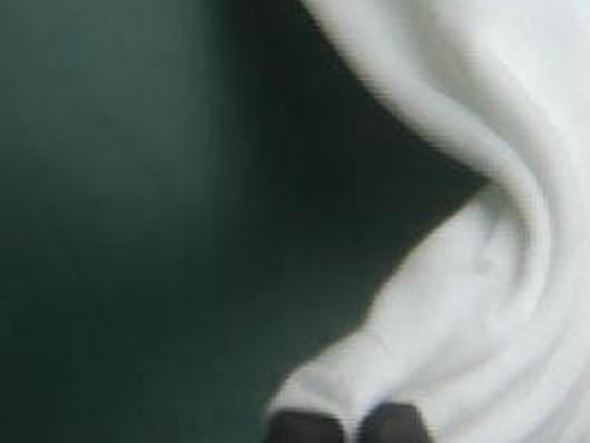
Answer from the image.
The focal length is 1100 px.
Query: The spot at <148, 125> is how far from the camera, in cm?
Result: 28.4 cm, roughly.
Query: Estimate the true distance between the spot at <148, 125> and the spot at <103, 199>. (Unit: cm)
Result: Roughly 2.2 cm in a straight line.
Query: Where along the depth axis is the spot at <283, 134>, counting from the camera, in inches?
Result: Close to 11.4 in.
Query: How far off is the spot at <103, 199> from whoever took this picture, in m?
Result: About 0.282 m from the camera.
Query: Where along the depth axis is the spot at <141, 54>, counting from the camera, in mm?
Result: Maybe 284 mm.
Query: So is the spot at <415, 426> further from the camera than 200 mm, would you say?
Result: No.
